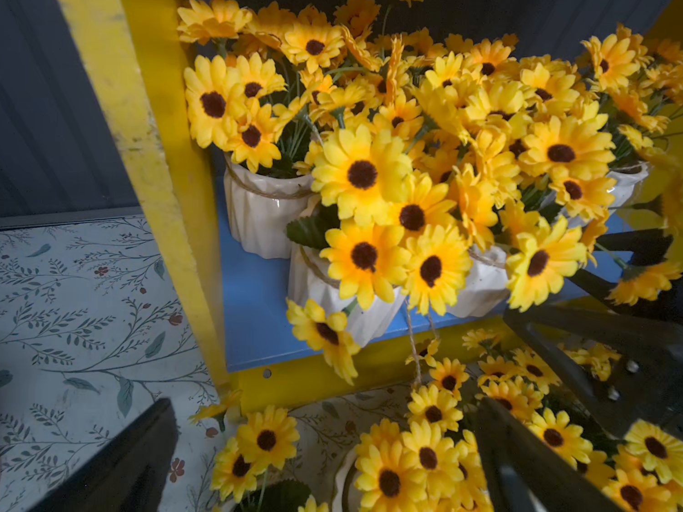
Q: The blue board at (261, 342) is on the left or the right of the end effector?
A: Left.
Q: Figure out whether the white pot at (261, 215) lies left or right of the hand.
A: Left.
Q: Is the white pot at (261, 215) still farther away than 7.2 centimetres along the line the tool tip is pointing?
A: Yes.
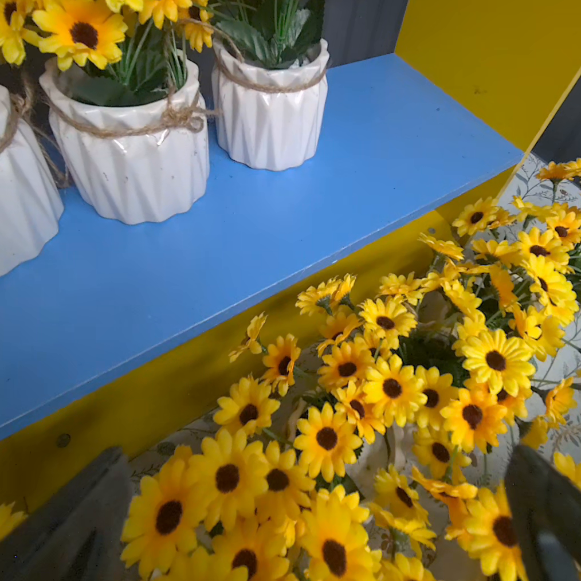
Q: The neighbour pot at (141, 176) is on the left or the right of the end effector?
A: Left.
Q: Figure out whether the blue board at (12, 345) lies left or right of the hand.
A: Left.
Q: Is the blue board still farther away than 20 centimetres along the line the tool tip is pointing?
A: No.
